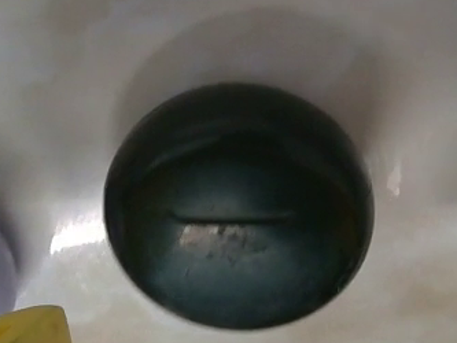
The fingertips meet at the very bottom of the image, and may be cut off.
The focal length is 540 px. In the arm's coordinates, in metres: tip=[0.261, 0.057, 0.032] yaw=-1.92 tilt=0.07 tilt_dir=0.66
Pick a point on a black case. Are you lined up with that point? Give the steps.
Black case: pixel (238, 206)
Spot straight below the gripper: (267, 316)
Error right in the picture ≈ -0.005 m
Error up in the picture ≈ 0.023 m
Picture right, in the arm's axes = (cos(yaw), sin(yaw)) = (cos(-1.92), sin(-1.92)) = (-0.342, -0.940)
Picture up, in the arm's axes = (-sin(yaw), cos(yaw)) = (0.940, -0.342)
Move = error right × picture right + error up × picture up = -0.005 × (-0.342, -0.940) + 0.023 × (0.940, -0.342) = (0.023, -0.003) m
New position = tip + move = (0.261, 0.057) + (0.023, -0.003) = (0.284, 0.054) m
Distance to move = √(0.023² + (-0.003)²) = 0.023 m
Lined up (within 0.02 m)? 0.023 ≥ 0.02, so no
